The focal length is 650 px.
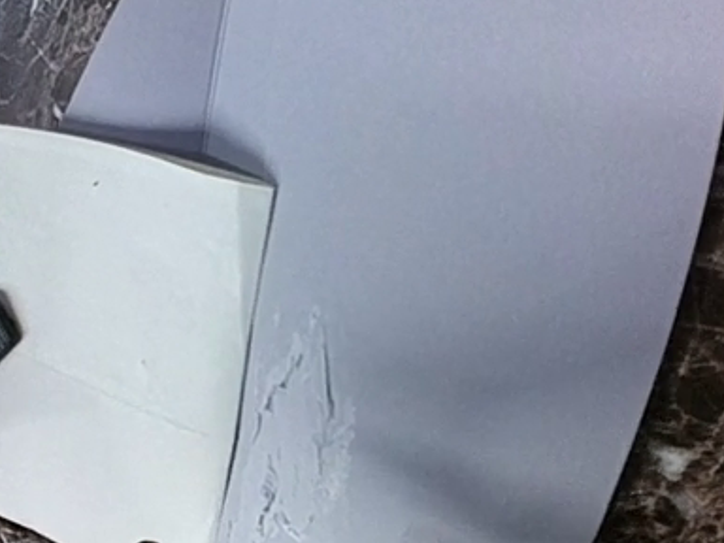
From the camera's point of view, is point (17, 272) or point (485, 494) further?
point (17, 272)

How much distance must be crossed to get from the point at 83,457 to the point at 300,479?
7.2cm

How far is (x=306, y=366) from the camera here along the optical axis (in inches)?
5.13

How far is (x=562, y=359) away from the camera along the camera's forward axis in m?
0.10

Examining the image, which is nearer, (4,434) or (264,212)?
(264,212)

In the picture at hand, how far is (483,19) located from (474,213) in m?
0.03

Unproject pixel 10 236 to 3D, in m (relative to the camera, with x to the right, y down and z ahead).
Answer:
(-0.088, -0.008, 0.145)

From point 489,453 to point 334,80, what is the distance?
0.242 feet

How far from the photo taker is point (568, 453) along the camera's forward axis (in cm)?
9.6

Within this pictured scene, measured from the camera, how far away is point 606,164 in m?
0.09

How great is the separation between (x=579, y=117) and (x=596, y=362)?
0.121 feet

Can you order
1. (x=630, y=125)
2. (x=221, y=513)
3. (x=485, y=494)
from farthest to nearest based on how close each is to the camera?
(x=221, y=513), (x=485, y=494), (x=630, y=125)

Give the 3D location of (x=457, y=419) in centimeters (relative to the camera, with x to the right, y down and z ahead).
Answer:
(1.6, 2.6, 10.9)

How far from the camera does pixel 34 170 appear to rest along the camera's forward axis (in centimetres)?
13.9

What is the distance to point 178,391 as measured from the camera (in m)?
0.15

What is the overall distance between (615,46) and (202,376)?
11.2cm

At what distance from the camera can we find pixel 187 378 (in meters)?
0.15

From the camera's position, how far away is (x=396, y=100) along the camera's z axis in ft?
0.36

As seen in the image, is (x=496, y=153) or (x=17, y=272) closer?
(x=496, y=153)

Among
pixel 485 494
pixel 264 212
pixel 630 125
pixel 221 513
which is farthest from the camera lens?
pixel 221 513

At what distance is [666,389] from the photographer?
0.284ft

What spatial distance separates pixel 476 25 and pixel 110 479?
5.84 inches

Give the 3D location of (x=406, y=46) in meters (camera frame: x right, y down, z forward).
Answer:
(0.008, -0.040, 0.109)
